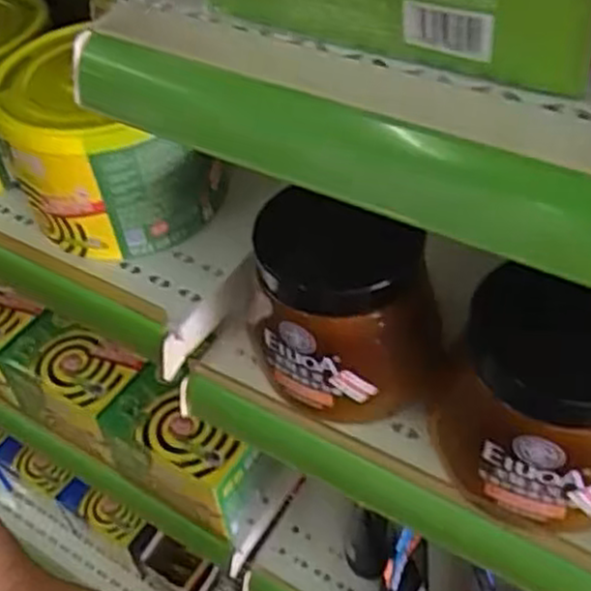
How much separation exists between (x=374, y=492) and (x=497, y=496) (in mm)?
75

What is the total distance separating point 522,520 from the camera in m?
0.390

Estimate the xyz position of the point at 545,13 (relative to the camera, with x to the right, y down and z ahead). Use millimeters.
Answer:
(78, -88, 231)

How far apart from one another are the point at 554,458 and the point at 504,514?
0.207 ft

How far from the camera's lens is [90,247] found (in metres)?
0.491

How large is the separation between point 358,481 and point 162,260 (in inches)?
7.45

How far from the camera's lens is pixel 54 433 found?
777 millimetres

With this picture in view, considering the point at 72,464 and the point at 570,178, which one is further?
the point at 72,464

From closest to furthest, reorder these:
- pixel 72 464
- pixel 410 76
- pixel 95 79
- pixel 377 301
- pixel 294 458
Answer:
1. pixel 410 76
2. pixel 95 79
3. pixel 377 301
4. pixel 294 458
5. pixel 72 464

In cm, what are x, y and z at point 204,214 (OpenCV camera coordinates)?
(-6.2, -5.6, 50.9)

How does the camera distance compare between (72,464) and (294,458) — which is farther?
(72,464)

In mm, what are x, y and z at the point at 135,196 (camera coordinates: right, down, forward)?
(-99, -62, 462)

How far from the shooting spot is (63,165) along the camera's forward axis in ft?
1.439

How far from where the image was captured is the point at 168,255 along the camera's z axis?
498 mm

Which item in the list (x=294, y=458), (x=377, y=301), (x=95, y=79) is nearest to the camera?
(x=95, y=79)

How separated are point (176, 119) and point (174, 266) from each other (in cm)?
20.4

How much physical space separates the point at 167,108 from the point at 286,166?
64 mm

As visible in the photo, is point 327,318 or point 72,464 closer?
point 327,318

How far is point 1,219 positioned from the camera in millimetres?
534

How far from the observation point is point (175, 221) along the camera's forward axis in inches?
19.37

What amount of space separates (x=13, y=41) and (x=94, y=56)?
0.234 metres

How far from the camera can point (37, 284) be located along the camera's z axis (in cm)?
51.5

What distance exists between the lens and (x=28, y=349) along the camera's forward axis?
722 millimetres
